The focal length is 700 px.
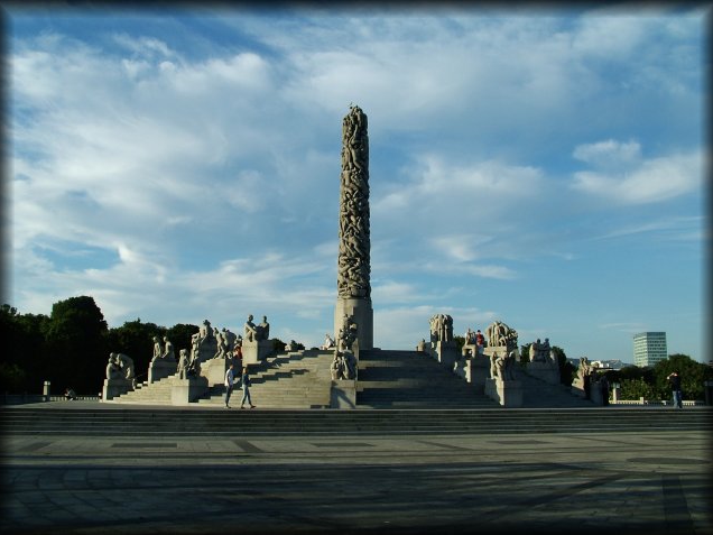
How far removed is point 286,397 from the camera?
94.3 ft

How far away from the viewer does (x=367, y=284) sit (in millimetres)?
39249

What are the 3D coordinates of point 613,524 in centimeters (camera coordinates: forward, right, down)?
(782, 289, 288)

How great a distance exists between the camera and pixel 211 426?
20.9m

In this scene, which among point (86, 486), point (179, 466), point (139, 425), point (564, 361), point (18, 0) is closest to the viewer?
point (18, 0)

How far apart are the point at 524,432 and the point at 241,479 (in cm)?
1309

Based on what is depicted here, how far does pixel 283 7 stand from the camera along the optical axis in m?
3.36

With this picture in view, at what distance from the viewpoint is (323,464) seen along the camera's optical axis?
13352 mm

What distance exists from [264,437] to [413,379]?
1230 centimetres

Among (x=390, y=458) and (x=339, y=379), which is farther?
(x=339, y=379)

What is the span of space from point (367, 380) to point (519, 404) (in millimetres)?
6530

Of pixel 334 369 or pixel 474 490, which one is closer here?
pixel 474 490

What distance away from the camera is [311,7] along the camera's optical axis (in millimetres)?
3426

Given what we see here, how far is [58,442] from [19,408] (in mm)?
6053

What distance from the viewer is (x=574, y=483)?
11.1 meters

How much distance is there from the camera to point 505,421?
22980 mm

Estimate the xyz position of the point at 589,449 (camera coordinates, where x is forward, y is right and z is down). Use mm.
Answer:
(17058, 5701, 4453)

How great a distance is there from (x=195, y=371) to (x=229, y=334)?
3.82m

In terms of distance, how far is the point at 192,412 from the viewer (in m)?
21.6

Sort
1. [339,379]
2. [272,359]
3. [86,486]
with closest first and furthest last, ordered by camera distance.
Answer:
[86,486] → [339,379] → [272,359]

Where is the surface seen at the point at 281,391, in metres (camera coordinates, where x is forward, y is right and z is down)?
(29.24, -3.13, 5.23)

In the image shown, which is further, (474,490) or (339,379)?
(339,379)

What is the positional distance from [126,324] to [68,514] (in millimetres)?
68043
